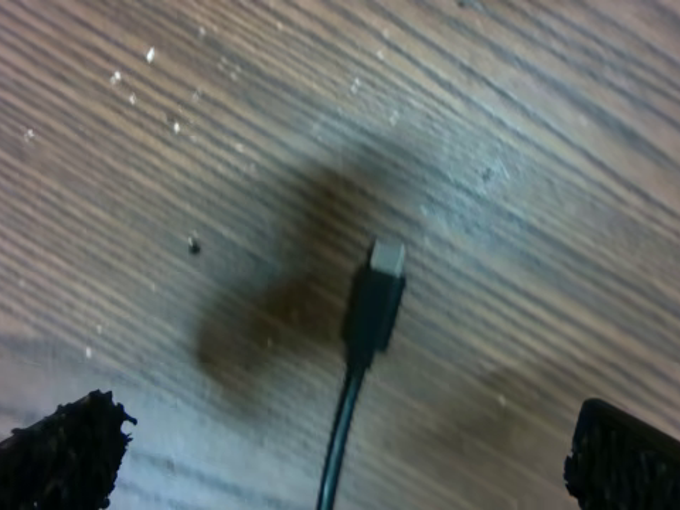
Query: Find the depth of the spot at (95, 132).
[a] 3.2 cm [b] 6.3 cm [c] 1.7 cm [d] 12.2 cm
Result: [d] 12.2 cm
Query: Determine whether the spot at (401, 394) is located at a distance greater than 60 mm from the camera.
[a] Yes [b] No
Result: [a] Yes
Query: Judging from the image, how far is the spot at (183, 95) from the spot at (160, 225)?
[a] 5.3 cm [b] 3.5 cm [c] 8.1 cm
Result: [b] 3.5 cm
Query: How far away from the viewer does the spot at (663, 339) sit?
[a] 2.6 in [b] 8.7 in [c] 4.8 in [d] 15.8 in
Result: [c] 4.8 in
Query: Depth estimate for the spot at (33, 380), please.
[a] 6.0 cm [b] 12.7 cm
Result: [b] 12.7 cm
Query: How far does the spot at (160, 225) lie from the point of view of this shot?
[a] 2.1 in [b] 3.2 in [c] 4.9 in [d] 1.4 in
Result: [c] 4.9 in
